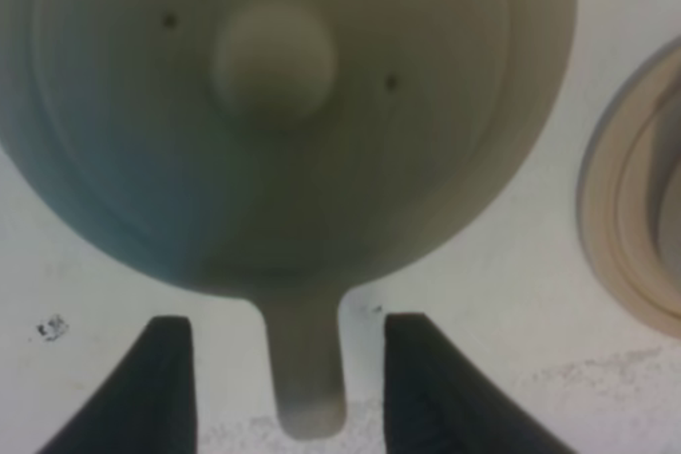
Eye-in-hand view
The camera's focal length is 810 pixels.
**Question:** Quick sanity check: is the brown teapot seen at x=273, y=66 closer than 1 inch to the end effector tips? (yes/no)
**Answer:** no

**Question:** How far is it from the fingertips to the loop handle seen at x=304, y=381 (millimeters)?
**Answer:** 8 millimeters, roughly.

